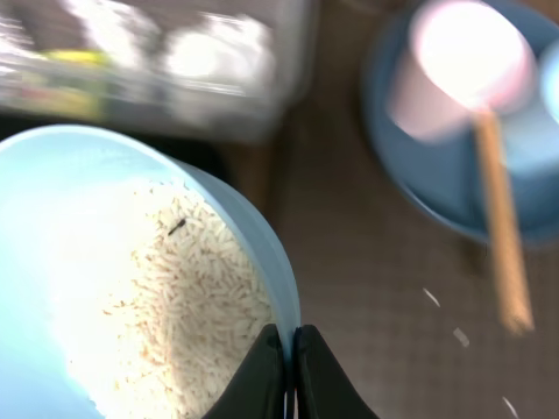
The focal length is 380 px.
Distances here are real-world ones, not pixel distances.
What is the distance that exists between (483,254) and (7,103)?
38.7cm

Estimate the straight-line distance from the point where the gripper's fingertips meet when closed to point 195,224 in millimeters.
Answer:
55

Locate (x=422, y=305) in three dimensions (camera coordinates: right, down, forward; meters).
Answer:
(0.112, 0.075, 0.294)

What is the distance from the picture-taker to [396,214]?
0.307 meters

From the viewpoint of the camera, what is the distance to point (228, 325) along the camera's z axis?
0.414 ft

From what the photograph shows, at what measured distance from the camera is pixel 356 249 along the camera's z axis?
0.298 m

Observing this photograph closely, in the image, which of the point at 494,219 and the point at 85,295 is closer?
the point at 85,295

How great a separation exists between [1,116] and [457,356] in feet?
1.264

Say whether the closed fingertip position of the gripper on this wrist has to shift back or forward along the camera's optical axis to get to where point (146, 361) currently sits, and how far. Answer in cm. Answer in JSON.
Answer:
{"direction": "forward", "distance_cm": 4.0}

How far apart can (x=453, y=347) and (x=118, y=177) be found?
0.898 ft

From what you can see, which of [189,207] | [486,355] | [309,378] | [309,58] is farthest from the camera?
[309,58]

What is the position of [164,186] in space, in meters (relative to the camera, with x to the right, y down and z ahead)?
(-0.041, -0.008, 0.135)

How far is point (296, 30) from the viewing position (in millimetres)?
323

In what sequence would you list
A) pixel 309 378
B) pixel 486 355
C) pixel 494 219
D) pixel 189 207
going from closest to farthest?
pixel 309 378 < pixel 189 207 < pixel 494 219 < pixel 486 355

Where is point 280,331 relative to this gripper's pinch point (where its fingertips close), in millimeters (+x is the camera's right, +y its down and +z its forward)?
(-1, -7, -11)

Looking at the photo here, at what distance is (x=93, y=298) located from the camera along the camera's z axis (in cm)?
14.1

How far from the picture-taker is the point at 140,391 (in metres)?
0.135

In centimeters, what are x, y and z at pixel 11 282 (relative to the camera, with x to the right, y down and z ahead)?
(-9.3, 2.5, 13.2)

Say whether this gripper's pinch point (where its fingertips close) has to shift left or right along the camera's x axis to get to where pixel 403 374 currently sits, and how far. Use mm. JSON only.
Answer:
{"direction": "right", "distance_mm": 93}

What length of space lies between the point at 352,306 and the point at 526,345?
0.476 feet

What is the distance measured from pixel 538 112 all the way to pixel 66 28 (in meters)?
0.367

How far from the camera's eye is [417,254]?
30.2cm

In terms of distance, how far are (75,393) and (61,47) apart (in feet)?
0.932

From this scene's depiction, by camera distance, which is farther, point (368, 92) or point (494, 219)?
point (368, 92)

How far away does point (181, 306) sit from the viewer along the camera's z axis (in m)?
0.132

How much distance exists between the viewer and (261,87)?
31.3 centimetres

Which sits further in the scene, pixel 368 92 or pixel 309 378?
pixel 368 92
